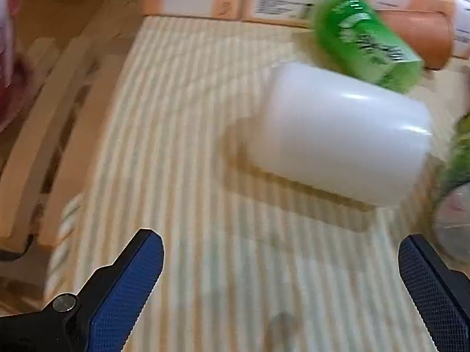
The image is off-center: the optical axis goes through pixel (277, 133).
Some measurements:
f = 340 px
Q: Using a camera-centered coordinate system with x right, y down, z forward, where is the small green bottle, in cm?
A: (6.1, -10.4, 29.1)
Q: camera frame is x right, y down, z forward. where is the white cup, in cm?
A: (2.5, -0.4, 17.6)
